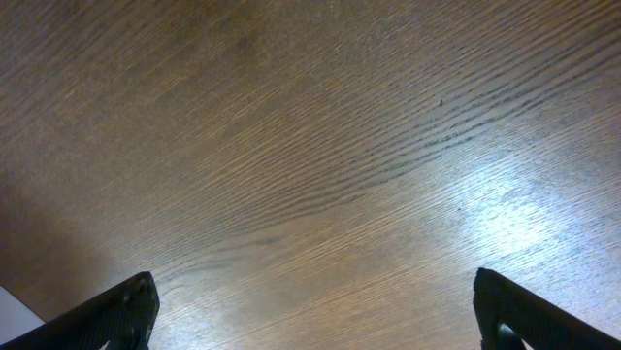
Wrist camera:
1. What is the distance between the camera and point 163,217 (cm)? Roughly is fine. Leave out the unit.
25
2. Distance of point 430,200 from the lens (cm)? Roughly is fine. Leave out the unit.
23
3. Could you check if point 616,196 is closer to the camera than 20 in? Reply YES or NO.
YES
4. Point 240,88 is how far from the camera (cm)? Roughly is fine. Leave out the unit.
21
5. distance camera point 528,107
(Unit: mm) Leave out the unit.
198
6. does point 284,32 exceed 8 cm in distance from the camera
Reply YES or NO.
YES
